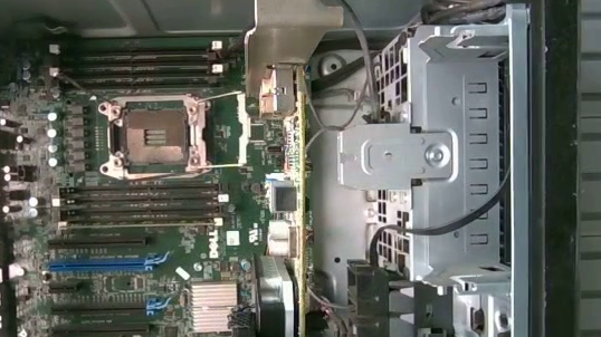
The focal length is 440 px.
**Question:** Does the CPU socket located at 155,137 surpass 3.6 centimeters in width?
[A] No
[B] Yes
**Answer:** [B] Yes

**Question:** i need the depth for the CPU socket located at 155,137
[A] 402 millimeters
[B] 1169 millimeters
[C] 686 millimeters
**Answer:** [A] 402 millimeters

